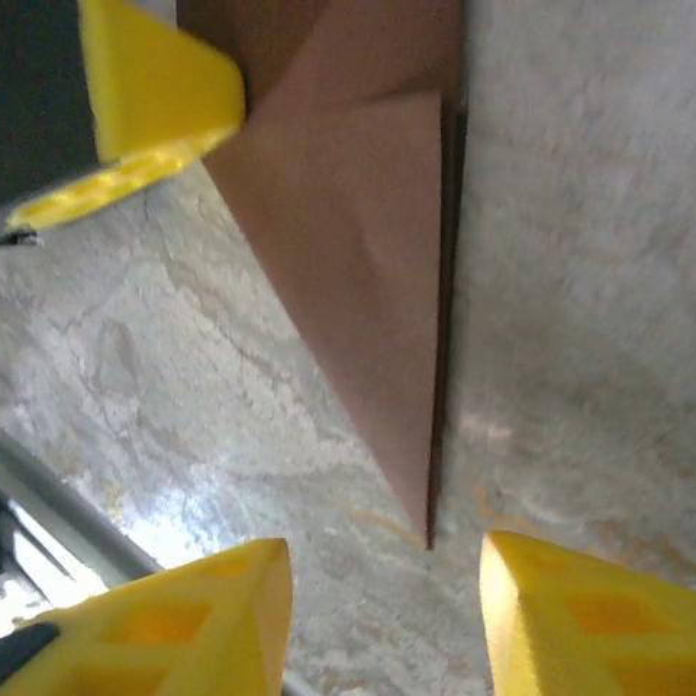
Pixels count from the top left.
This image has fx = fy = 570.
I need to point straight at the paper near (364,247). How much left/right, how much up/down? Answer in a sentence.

Depth aside, aligning with the paper near (364,247) needs a move of 0.004 m to the left and 0.040 m up.

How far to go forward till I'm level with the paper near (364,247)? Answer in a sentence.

Counting only the direction the gripper points, the paper near (364,247) is ahead of the jaw tips by 0.050 m.

